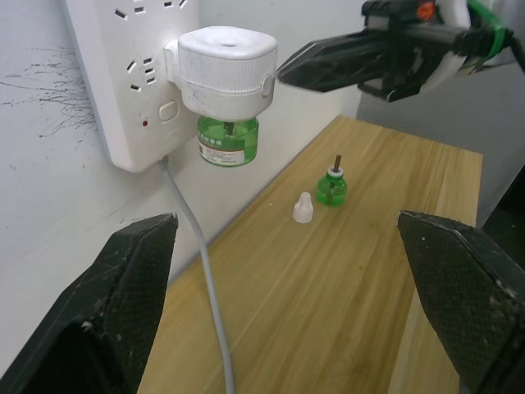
**Question:** Say how far the small white cap at pixel 303,209 is from the green bottle at pixel 226,143. In inches, please. A rough figure will do. Answer in JSON.
**Answer:** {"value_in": 9}

**Question:** Can the hand, opened 3 in, get around the green bottle at pixel 226,143? Answer in JSON.
**Answer:** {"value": true}

